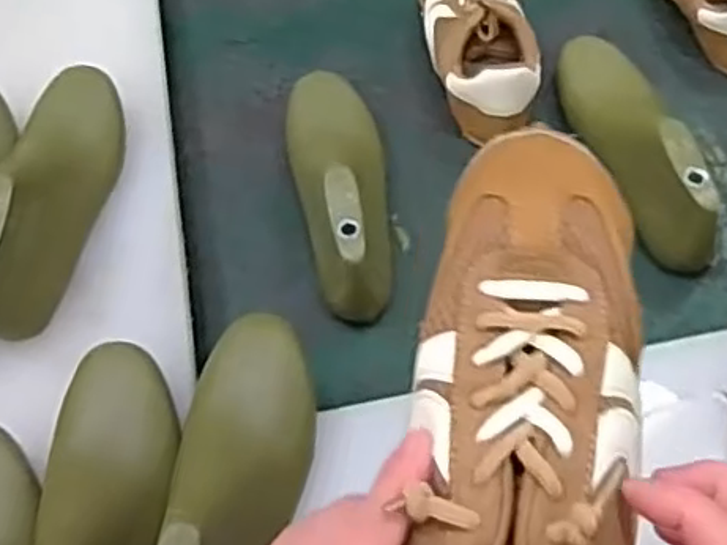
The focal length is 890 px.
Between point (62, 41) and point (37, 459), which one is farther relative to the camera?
point (62, 41)

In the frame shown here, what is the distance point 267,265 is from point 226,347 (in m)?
0.140

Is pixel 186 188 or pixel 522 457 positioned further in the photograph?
pixel 186 188

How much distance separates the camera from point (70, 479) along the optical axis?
20.67 inches

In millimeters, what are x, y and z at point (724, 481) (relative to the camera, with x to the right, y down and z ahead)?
(117, 67, 294)

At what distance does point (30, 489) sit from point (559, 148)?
387 mm

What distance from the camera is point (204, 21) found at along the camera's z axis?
0.829m

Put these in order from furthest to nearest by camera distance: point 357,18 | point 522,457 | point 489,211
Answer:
point 357,18
point 489,211
point 522,457

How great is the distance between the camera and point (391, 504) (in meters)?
0.275

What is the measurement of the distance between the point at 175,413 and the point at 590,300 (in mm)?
334

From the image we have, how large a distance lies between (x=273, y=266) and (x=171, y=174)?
0.108 meters

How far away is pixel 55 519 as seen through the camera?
19.55 inches

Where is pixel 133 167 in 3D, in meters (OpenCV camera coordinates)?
(-0.177, -0.081, 0.677)

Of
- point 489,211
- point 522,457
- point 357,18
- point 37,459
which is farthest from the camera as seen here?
point 357,18

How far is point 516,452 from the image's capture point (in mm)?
285

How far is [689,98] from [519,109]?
182 millimetres

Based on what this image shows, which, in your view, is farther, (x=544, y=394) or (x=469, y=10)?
(x=469, y=10)

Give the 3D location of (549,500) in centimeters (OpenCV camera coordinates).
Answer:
(5.7, 6.9, 27.8)

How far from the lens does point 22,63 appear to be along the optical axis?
71.8 cm

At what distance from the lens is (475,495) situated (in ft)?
0.927

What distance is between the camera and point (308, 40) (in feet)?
2.697

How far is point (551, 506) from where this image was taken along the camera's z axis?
27.8 cm

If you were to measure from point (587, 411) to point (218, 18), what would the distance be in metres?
0.648
